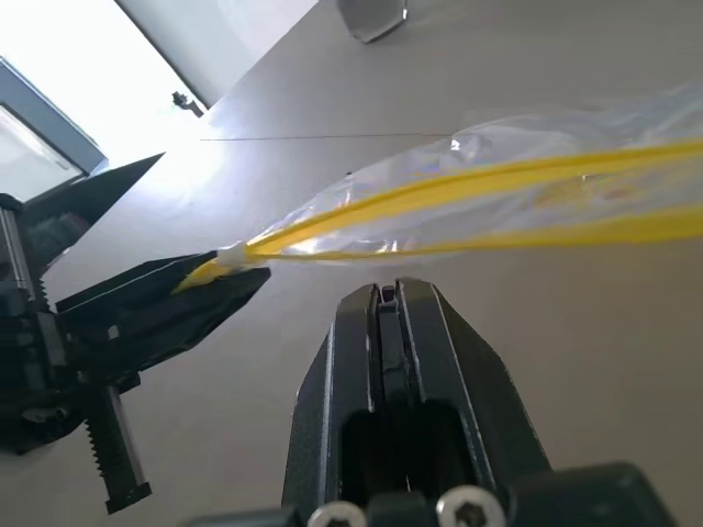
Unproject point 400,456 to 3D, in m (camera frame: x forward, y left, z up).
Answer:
(0.064, -0.008, -0.029)

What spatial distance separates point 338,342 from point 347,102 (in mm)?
398

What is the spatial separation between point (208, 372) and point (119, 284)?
0.121m

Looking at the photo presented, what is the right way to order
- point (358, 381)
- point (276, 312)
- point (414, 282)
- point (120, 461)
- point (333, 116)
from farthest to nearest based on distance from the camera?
point (333, 116) → point (276, 312) → point (120, 461) → point (414, 282) → point (358, 381)

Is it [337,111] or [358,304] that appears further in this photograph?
[337,111]

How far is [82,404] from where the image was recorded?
14.9 cm

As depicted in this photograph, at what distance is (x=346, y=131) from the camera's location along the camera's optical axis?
38.8 cm

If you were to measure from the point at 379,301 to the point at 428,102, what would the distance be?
301 millimetres

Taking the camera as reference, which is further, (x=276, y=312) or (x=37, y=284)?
(x=276, y=312)

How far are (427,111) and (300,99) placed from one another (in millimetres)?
220

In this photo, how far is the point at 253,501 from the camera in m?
0.187

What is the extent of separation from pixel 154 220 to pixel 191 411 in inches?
11.82

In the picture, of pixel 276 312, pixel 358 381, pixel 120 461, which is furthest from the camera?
pixel 276 312

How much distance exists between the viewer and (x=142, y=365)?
153 millimetres

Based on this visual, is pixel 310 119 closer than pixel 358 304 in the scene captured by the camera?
No

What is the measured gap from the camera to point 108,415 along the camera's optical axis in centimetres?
14.8

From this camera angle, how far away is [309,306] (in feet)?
0.827

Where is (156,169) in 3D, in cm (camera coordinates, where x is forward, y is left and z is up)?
(61.1, 27.3, 13.2)

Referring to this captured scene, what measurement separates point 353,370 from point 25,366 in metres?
0.126

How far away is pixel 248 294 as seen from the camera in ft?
0.517

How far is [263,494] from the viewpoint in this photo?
187 millimetres

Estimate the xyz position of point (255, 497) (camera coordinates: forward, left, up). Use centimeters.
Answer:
(18.8, 4.1, -10.4)

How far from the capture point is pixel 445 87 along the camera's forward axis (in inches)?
13.95
